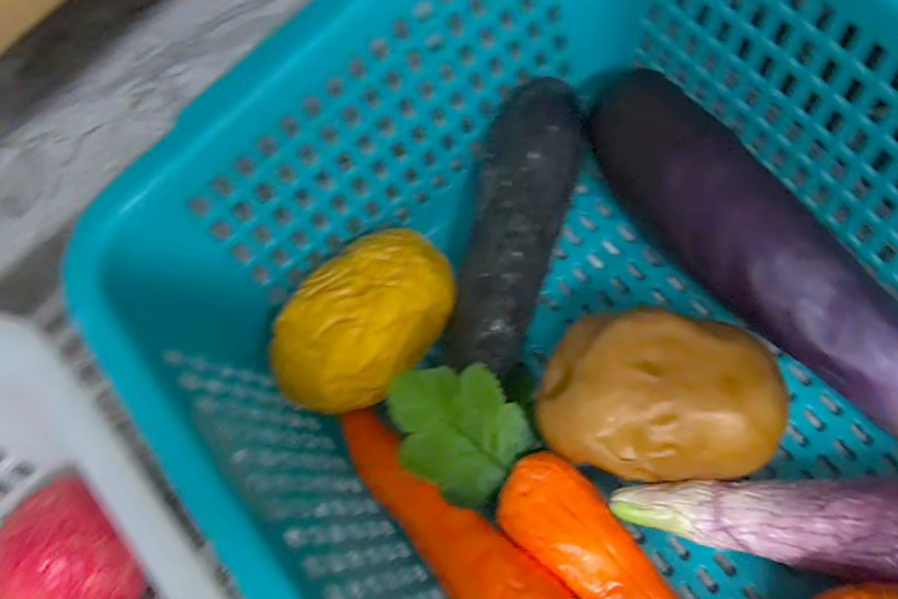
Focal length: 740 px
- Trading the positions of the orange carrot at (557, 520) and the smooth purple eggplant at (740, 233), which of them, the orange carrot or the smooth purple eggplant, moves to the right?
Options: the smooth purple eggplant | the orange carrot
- the orange carrot
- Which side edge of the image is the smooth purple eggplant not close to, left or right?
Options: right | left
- left
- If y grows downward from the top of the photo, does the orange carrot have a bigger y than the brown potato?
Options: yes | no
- yes
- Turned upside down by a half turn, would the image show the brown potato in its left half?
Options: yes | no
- yes
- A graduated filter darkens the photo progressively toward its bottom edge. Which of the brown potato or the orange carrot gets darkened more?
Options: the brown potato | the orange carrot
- the orange carrot
